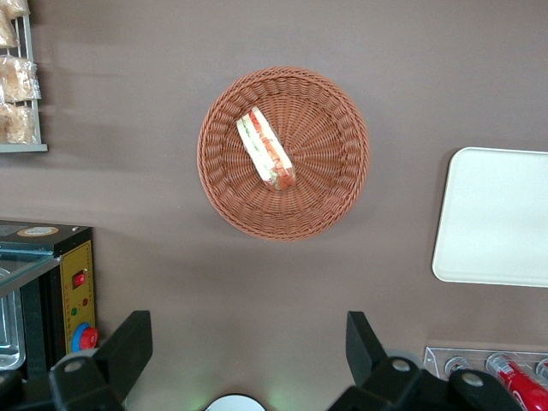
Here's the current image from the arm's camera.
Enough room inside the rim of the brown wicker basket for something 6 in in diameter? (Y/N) Y.
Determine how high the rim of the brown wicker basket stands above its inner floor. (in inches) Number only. 2
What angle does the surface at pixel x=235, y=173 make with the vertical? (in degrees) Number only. 85
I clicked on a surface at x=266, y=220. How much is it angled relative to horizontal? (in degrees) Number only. 52
